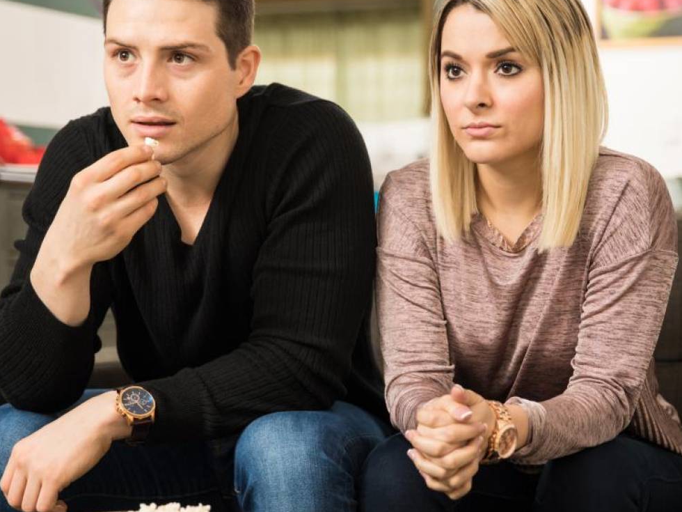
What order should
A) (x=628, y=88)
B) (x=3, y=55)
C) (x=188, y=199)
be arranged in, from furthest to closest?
(x=628, y=88)
(x=3, y=55)
(x=188, y=199)

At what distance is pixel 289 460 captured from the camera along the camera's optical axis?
1470mm

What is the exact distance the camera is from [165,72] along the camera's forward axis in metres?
1.67

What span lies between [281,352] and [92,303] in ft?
1.01

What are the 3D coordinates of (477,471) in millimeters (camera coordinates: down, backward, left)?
(278, -1619, -176)

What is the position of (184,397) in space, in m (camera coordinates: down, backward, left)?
(0.18, -1.60, 0.20)

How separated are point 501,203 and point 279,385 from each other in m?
0.40

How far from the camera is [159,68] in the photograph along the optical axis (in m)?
1.67

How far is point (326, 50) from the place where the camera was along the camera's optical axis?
8.97 meters

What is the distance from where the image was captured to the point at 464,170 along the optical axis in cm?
173

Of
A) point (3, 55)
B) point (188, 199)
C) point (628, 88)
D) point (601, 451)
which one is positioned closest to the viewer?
point (601, 451)

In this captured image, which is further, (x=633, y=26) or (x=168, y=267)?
(x=633, y=26)

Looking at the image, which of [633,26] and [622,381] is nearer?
[622,381]

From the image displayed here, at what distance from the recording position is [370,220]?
5.75 ft

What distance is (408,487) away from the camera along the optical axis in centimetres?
148

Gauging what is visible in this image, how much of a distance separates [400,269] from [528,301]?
18cm

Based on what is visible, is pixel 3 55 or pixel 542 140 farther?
pixel 3 55

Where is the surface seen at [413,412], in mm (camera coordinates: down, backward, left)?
(197, -1586, -91)

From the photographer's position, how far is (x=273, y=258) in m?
1.71

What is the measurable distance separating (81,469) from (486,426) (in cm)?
49

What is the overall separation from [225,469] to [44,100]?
230 centimetres

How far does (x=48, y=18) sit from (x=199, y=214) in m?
2.12

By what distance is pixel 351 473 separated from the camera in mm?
1545
